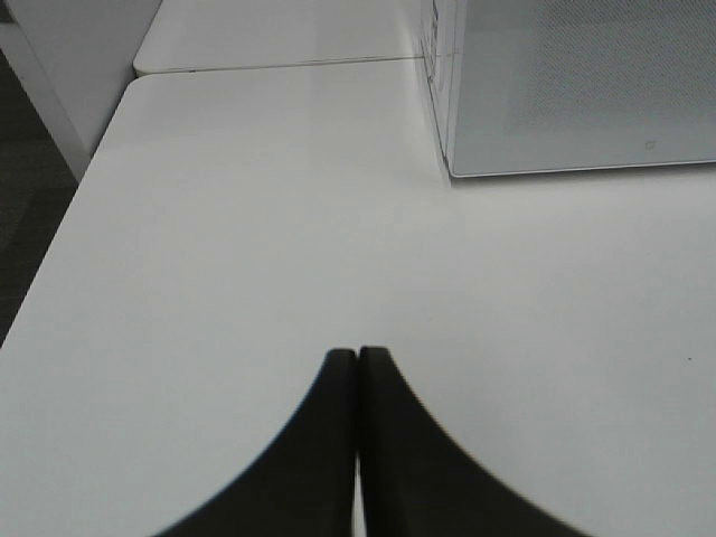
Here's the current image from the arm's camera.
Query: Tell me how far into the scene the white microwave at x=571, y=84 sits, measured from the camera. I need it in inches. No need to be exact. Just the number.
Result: 18
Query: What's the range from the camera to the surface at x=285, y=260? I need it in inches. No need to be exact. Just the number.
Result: 19
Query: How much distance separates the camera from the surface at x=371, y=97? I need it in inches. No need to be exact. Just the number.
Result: 26
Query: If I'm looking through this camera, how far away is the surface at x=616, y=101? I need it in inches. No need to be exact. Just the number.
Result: 19
